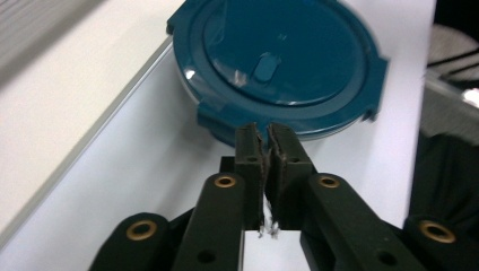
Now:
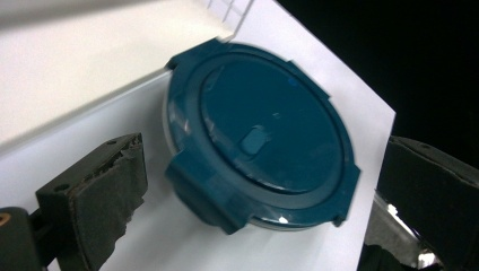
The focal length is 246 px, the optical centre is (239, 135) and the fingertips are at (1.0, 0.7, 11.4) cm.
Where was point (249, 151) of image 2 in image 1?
[263, 79]
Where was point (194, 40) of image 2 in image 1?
out of view
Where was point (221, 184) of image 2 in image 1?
[246, 116]
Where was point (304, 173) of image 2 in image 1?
[324, 81]
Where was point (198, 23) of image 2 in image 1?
out of view
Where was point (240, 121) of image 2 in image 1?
[247, 55]
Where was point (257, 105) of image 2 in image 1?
[260, 35]
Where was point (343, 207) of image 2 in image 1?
[374, 99]
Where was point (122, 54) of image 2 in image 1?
[132, 37]
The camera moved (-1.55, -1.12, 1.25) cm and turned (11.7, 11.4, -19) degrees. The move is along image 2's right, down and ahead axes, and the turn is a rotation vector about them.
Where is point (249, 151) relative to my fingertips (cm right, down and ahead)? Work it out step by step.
In image 1: (263, 79)
Lens distortion: small
Corrected for the turn = (263, 79) rotated by (-11.7, -11.4, 19) degrees = (223, 132)
Parallax in x = 223 - 249 = -26 px
Pixels from centre = 223 - 239 = -16 px
Depth = (focal length · move right - pixels from centre · move ahead) / parallax = (246 · (-1.55) - (-16) · 1.25) / (-26) = (-381.3 - (-20)) / (-26) = -361.3 / (-26) = 13.9 cm
Right of the camera = (x - centre x) · depth / focal length = (249 - 239) · 13.9 / 246 = 0.6 cm
Down from the camera = (y - centre y) · depth / focal length = (151 - 135) · 13.9 / 246 = 0.9 cm
Offset = (right, down, depth) - fingertips = (0.6, 0.9, 13.9) - (1.0, 0.7, 11.4) = (-0.4, 0.2, 2.5) cm
Between the fingers? no
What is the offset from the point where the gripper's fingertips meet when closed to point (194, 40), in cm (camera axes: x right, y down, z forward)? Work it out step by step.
In image 1: out of view, so can't triangulate
Depth ≈ 26.3 cm
Right of the camera = (x - centre x) · depth / focal length = (194 - 239) · 26.3 / 246 = -4.8 cm
Down from the camera = (y - centre y) · depth / focal length = (40 - 135) · 26.3 / 246 = -10.2 cm
Offset = (right, down, depth) - fingertips = (-4.8, -10.2, 26.3) - (1.0, 0.7, 11.4) = (-5.8, -10.9, 14.9) cm
Between the fingers? no
